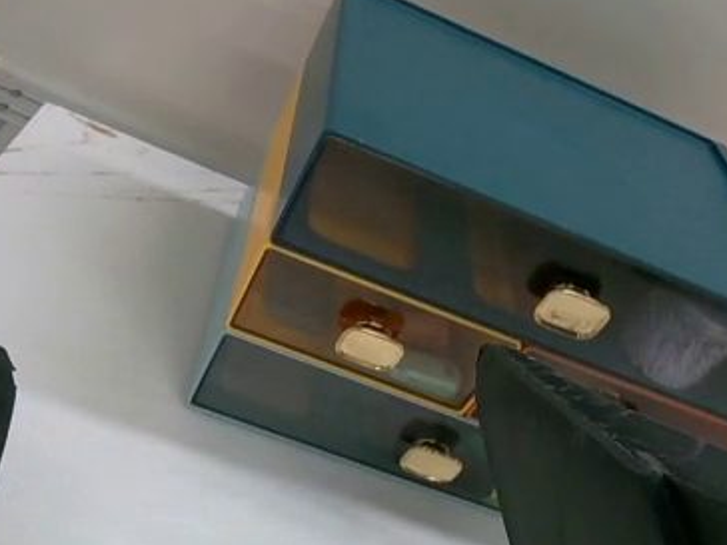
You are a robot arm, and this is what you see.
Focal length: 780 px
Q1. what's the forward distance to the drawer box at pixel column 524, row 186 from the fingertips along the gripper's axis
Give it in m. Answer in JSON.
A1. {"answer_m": 0.221}

